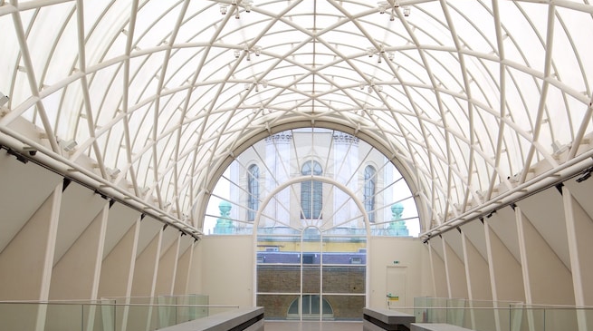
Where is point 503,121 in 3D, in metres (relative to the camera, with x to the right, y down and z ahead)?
(10.40, -2.18, 32.11)

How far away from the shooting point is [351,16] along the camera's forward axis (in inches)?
1425

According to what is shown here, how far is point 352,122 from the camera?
6317cm

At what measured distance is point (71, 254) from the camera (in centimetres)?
3498

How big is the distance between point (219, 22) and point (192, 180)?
22092 millimetres

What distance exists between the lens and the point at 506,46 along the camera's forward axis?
109ft

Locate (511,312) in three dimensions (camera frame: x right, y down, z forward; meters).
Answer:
(4.64, 3.17, 13.72)

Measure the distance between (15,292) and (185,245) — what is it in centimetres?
3345

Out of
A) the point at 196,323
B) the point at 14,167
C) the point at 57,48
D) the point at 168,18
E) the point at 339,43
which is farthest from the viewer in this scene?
the point at 339,43

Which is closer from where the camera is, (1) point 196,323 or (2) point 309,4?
(1) point 196,323

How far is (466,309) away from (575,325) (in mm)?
3659

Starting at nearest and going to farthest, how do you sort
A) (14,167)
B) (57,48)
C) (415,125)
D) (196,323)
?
(196,323) → (14,167) → (57,48) → (415,125)

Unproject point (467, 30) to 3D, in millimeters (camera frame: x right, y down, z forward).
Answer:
(9689, -7628, 36441)

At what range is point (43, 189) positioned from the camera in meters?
27.4

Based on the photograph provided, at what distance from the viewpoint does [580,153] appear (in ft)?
89.9

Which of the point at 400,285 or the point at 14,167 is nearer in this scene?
the point at 14,167

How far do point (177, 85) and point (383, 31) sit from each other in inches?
571

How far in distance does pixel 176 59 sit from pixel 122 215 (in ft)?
34.1

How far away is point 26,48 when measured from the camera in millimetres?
22544

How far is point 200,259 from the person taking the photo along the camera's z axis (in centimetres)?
6432

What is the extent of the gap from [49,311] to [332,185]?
52.7m

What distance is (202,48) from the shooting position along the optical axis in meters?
44.2

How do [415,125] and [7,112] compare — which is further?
[415,125]
